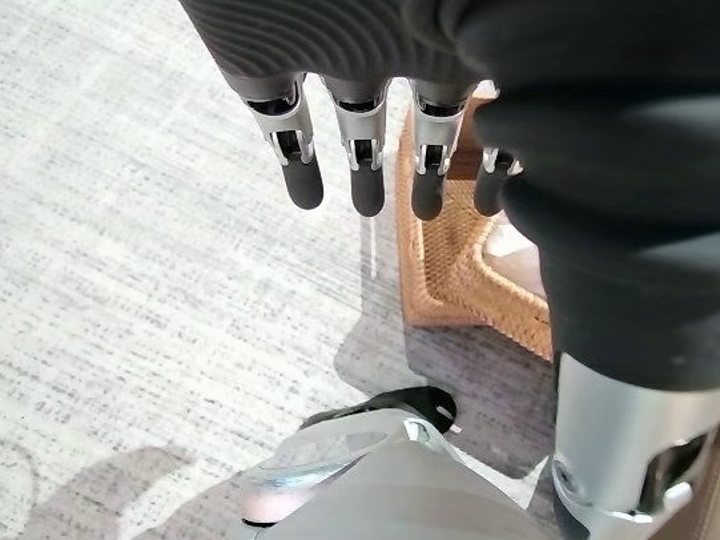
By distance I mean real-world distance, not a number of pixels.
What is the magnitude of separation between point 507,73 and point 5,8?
0.87m

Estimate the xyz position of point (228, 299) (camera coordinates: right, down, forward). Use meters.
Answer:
(-0.169, 0.039, 0.542)

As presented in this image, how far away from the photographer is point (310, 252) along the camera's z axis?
568 mm

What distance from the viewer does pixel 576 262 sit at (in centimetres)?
5.6

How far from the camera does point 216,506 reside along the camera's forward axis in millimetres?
470

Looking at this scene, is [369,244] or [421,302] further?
[369,244]

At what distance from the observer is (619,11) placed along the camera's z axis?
0.137ft

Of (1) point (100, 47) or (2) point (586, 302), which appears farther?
(1) point (100, 47)

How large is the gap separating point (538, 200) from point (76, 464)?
59.0 centimetres

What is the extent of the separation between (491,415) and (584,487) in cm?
47.9

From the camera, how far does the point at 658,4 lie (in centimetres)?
4.0

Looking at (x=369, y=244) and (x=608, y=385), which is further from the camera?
(x=369, y=244)

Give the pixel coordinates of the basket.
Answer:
[454,273]

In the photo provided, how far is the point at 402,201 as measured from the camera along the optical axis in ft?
1.79

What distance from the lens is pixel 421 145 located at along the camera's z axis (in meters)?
0.15

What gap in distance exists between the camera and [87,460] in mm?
479

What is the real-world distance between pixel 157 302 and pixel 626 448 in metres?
0.56

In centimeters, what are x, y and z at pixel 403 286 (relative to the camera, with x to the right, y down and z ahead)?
(5.8, 2.2, 53.2)
